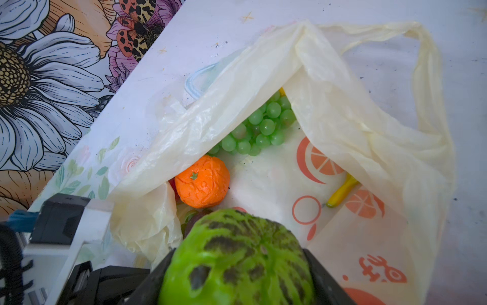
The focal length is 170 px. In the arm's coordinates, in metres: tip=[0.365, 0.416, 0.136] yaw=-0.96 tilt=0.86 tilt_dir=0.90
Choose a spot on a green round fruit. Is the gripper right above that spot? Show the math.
Green round fruit: pixel (239, 261)
Where the gripper would land: (236, 259)
Error right in the picture ≈ 0.011 m
Error up in the picture ≈ 0.004 m
Picture right, in the arm's axes = (cos(yaw), sin(yaw)) = (cos(-0.96), sin(-0.96)) = (0.574, -0.819)
Picture up, in the arm's axes = (-sin(yaw), cos(yaw)) = (0.819, 0.574)
Move = error right × picture right + error up × picture up = 0.011 × (0.574, -0.819) + 0.004 × (0.819, 0.574) = (0.010, -0.007) m
New position = tip + move = (0.365, 0.416) + (0.010, -0.007) = (0.375, 0.409) m
Distance to move = √(0.010² + (-0.007)²) = 0.012 m
Lined up (within 0.02 m)? 0.012 < 0.02, so yes
